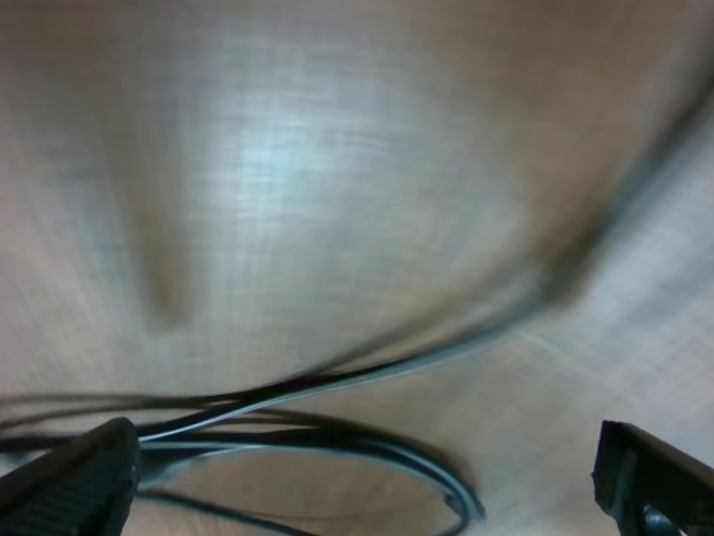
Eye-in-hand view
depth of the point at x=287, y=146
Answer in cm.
About 7 cm.

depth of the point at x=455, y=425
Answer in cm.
About 14 cm.

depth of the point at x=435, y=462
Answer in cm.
About 16 cm.

